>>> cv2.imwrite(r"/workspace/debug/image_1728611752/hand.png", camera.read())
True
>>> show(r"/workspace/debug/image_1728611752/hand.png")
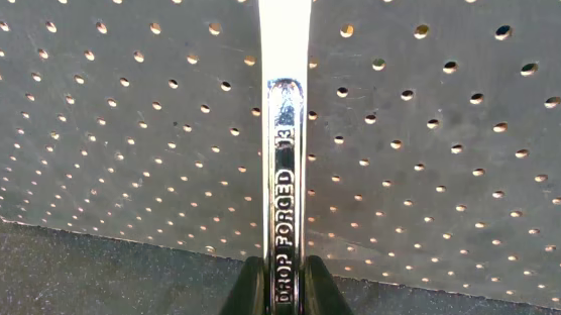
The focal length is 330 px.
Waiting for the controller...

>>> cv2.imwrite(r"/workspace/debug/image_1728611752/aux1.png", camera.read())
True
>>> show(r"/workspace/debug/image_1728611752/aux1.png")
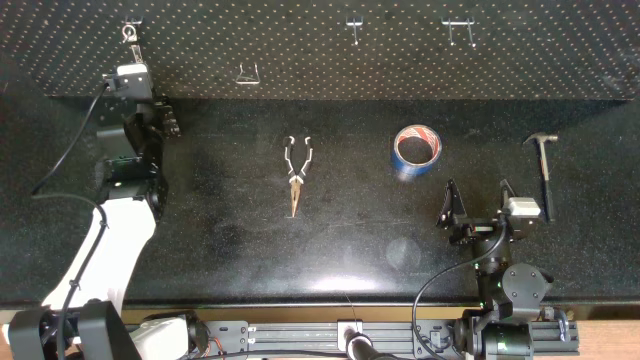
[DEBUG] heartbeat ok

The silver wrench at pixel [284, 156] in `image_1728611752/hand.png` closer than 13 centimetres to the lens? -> yes
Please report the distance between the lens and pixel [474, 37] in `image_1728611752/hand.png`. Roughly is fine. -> 12 centimetres
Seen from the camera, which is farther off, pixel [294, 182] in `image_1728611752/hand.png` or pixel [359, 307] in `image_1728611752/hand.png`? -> pixel [359, 307] in `image_1728611752/hand.png`
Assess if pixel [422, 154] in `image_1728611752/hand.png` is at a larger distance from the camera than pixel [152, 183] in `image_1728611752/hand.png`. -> no
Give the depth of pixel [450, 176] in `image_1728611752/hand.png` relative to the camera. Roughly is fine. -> 16 centimetres
